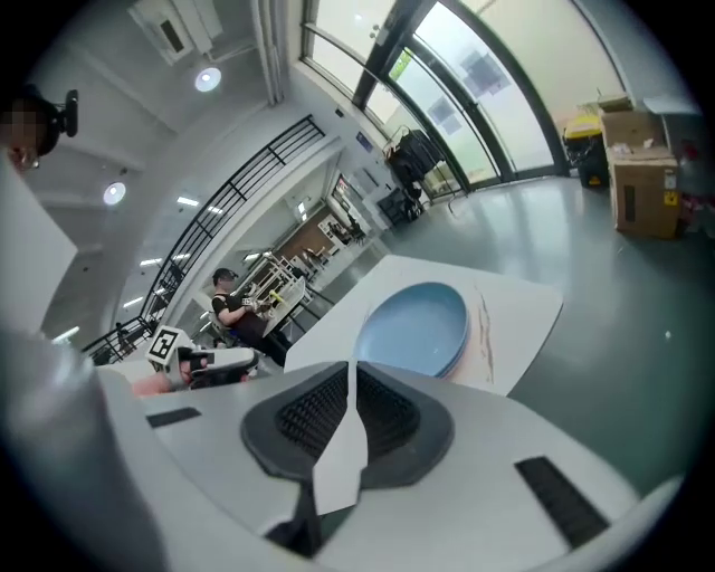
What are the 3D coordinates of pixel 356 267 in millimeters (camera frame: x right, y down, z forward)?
(10, -328, 3907)

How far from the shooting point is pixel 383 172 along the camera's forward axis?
340.1 cm

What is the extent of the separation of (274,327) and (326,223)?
15.220 feet

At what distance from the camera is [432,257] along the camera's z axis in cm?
201.0

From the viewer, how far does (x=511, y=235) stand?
1254mm

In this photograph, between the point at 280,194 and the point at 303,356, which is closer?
the point at 303,356

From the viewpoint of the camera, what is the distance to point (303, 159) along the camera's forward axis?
337.5cm

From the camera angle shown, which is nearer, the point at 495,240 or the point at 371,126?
the point at 495,240

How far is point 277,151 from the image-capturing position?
3.397 m

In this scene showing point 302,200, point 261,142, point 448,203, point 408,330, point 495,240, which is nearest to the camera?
point 408,330

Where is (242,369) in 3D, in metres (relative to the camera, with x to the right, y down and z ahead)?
(-0.184, 0.143, 0.228)

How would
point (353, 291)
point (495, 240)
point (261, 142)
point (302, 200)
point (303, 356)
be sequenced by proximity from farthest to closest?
point (302, 200) > point (261, 142) > point (495, 240) > point (353, 291) > point (303, 356)

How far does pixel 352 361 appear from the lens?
429mm

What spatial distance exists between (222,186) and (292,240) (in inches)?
103.85

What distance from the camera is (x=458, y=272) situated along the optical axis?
391mm

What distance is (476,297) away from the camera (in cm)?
30.4

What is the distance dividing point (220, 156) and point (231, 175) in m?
0.703

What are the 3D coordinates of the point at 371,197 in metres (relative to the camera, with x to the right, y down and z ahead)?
(0.380, -2.146, 4.033)

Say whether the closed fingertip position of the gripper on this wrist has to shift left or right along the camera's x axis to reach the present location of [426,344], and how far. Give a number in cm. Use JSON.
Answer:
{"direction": "right", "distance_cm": 14.7}

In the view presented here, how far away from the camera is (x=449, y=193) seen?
2943 mm

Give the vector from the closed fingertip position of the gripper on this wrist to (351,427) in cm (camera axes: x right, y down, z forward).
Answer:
(-0.3, 23.7, 17.0)

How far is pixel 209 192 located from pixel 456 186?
5649 millimetres

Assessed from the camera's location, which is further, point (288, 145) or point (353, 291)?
point (288, 145)

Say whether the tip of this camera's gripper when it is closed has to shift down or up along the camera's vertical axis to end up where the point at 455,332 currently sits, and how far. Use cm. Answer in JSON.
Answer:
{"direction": "down", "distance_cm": 4.0}

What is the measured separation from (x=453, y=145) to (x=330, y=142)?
9.510 ft

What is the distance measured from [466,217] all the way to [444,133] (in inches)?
55.55

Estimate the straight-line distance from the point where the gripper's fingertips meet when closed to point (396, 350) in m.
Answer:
0.285
